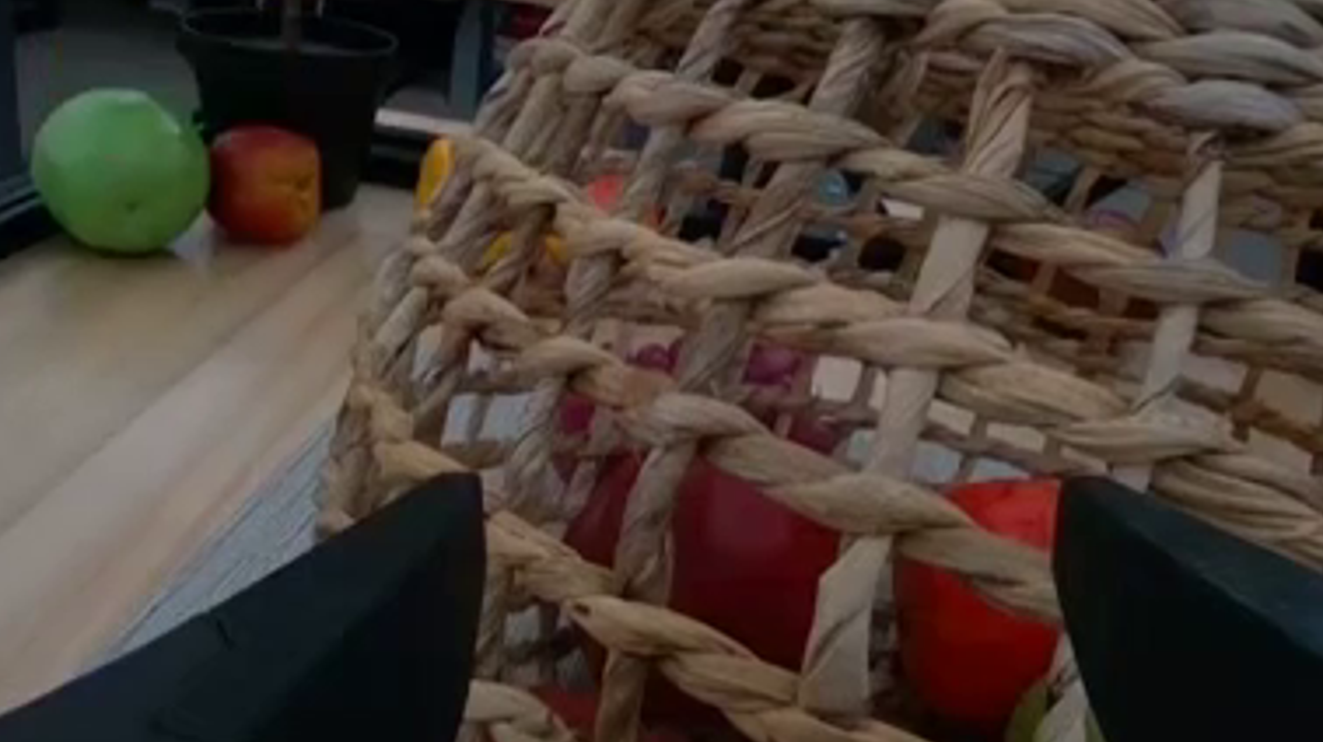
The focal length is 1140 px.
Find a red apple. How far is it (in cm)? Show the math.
Position in the image: (264, 155)
Endpoints: (266, 127), (266, 243)
Size in the image = 243 - 127 = 116 px
Real size ≈ 6.5 cm
Distance from the camera = focal length × real size / size in the image = 1140 × 6.5 / 116 = 63.9 cm
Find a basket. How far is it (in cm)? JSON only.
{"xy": [901, 50], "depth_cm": 15.4}
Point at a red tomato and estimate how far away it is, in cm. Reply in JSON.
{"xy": [978, 649], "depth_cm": 23.9}
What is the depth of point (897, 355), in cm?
13.3
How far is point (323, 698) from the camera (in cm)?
6.9
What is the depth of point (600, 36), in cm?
19.5
